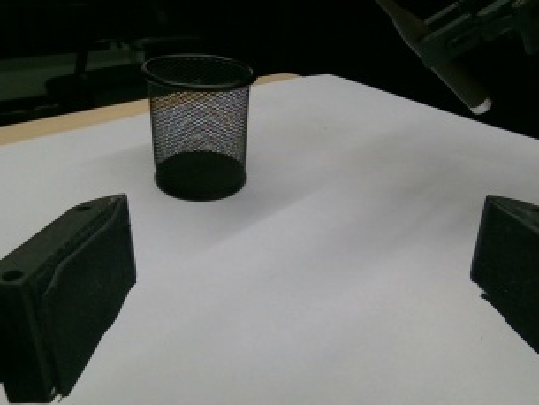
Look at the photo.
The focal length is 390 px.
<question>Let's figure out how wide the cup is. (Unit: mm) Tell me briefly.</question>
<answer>Looks like 74 mm.</answer>
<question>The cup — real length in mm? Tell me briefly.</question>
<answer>My estimate is 130 mm.</answer>
